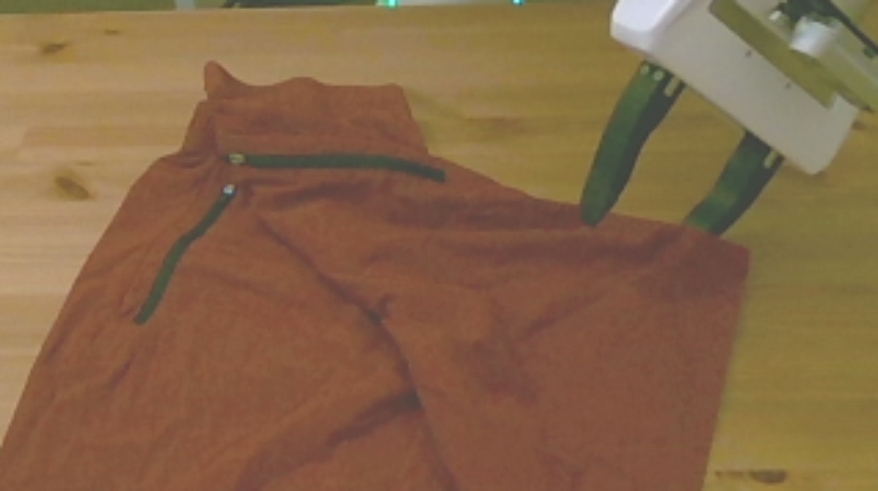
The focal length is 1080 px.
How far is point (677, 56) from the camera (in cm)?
61.4
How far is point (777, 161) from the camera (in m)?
0.683
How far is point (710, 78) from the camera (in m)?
0.629
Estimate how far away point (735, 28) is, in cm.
62.4
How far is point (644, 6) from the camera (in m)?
0.608
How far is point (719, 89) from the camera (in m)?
0.635
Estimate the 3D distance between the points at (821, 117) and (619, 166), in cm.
14.7
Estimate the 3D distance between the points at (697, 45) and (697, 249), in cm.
14.3
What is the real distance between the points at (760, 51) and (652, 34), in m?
0.084
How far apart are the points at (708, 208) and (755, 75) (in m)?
0.096
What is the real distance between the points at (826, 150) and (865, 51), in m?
0.070
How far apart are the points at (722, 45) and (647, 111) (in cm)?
5.7
